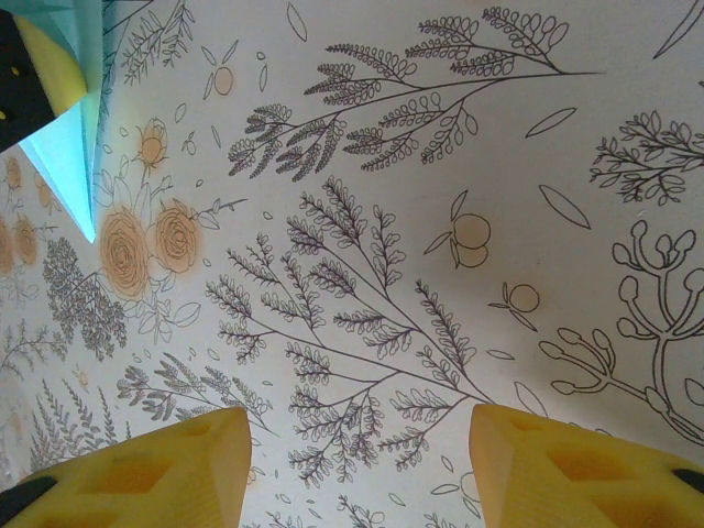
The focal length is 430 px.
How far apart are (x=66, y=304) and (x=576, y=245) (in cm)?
25.3

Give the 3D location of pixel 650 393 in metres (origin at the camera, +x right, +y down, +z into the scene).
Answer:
(0.063, 0.028, 0.091)

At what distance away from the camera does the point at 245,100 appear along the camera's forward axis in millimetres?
141

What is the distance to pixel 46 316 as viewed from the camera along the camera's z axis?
0.252m

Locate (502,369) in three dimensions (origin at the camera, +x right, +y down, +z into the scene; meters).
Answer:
(0.037, 0.026, 0.108)

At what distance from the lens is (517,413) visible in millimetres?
84

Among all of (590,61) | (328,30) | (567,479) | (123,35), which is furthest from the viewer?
(123,35)

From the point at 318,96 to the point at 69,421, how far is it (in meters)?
0.253

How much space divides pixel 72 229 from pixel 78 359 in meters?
0.073

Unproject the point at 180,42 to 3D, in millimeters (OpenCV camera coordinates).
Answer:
(-63, -80, 154)

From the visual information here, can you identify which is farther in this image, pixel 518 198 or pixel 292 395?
pixel 292 395

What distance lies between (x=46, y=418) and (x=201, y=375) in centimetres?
17.7

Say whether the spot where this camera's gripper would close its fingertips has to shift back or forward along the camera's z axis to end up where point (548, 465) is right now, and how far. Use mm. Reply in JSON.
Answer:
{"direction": "back", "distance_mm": 29}

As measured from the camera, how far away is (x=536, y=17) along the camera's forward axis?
0.302ft

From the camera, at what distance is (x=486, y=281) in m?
0.107

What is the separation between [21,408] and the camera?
0.976 feet

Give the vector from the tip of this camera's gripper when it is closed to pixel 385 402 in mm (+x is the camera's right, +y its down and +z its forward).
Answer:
(8, 6, 35)

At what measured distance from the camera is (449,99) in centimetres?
10.5

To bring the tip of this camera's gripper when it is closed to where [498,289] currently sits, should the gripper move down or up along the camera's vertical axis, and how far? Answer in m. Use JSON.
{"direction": "up", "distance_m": 0.029}

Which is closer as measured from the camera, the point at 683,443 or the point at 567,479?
the point at 567,479

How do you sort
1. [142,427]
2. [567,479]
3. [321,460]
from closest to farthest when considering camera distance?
[567,479] → [321,460] → [142,427]

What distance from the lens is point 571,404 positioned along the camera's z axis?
10.0 cm

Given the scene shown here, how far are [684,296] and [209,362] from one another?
6.12 inches

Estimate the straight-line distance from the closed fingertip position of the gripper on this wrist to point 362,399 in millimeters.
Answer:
40

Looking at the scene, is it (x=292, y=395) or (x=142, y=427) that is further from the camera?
(x=142, y=427)

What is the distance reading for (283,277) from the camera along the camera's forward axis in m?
0.143

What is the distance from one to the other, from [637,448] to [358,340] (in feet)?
0.250
